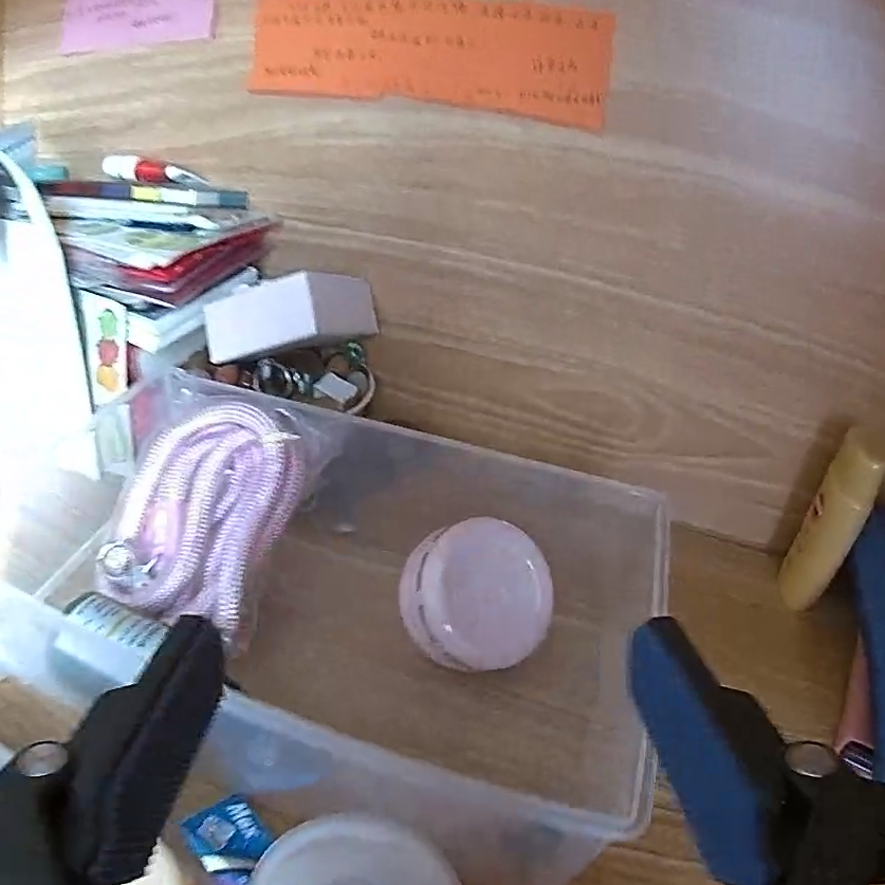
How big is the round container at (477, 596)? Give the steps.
Actual span ≈ 6.1 cm
Edge pixels: (476, 517), (476, 670)
Apparent span = 670 − 517 = 153 px
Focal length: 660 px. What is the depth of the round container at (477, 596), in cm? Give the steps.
Distance from the camera = focal length × actual span ÷ apparent span = 660 × 6.1 ÷ 153 = 26.3 cm
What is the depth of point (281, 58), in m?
0.323
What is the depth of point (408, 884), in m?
0.166
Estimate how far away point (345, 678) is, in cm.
26.7
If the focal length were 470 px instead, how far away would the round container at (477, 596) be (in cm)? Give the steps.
Distance from the camera = focal length × actual span ÷ apparent span = 470 × 6.1 ÷ 153 = 18.7 cm
